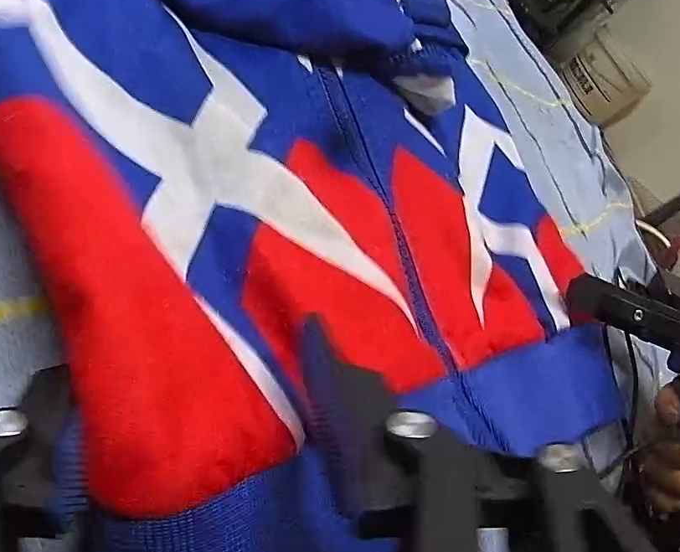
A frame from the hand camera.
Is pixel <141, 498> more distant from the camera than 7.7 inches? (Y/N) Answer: N
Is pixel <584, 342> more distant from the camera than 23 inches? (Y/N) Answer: N
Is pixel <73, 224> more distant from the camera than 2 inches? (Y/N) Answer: Y
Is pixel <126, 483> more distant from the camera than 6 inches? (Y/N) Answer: N
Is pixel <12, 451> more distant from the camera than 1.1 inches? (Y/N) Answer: Y
